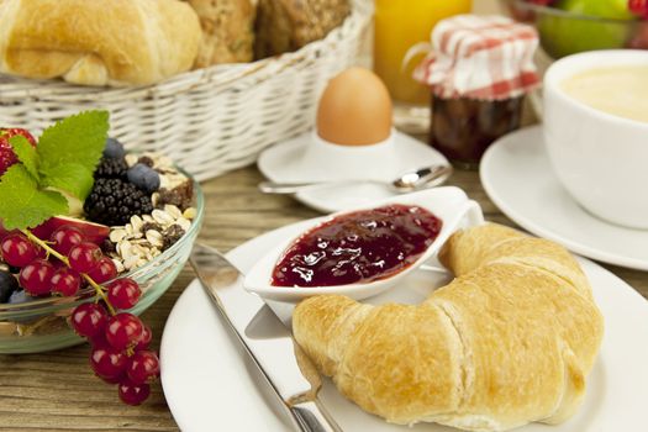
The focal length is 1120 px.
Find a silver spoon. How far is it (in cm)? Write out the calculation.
Location: (398, 184)
Edges: (259, 189), (449, 174)
Apparent size = √((449 - 259)² + (189 - 174)²) = 191 px
Actual size ≈ 12.4 cm
Distance = focal length · actual size / apparent size = 1120 · 12.4 / 191 = 72.7 cm
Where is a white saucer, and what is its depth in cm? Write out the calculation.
Location: (351, 194)
Edges: (264, 174), (447, 162)
Apparent size = √((447 - 264)² + (174 - 162)²) = 183 px
Actual size ≈ 12.3 cm
Distance = focal length · actual size / apparent size = 1120 · 12.3 / 183 = 75.3 cm
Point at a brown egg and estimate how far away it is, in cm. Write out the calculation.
Location: (354, 109)
Edges: (340, 143), (370, 70)
Apparent size = √((370 - 340)² + (143 - 70)²) = 79 px
Actual size ≈ 5.2 cm
Distance = focal length · actual size / apparent size = 1120 · 5.2 / 79 = 73.7 cm
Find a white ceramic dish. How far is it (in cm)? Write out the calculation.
Location: (426, 199)
Edges: (248, 290), (478, 204)
Apparent size = √((478 - 248)² + (290 - 204)²) = 246 px
Actual size ≈ 13.7 cm
Distance = focal length · actual size / apparent size = 1120 · 13.7 / 246 = 62.4 cm
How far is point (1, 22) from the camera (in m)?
0.662
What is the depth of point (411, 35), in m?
0.838
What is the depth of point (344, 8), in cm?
80.3
